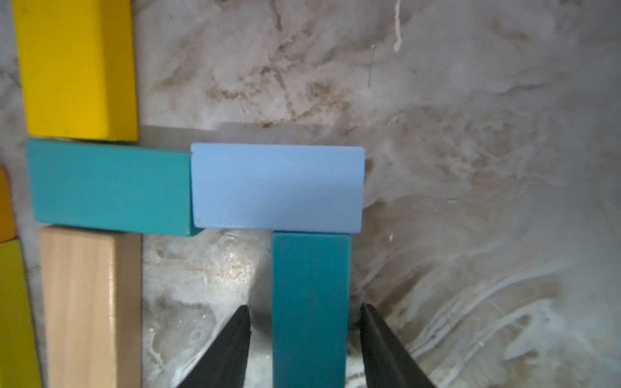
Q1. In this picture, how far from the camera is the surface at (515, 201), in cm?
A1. Roughly 8.8cm from the viewpoint.

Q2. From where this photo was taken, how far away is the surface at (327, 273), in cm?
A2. Somewhere near 7.9cm.

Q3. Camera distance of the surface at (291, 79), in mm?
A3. 85mm.

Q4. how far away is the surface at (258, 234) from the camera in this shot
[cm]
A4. Looks like 9.3cm.

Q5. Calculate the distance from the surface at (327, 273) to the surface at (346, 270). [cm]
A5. Straight line: 0.7cm.

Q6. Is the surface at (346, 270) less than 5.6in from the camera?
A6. Yep.

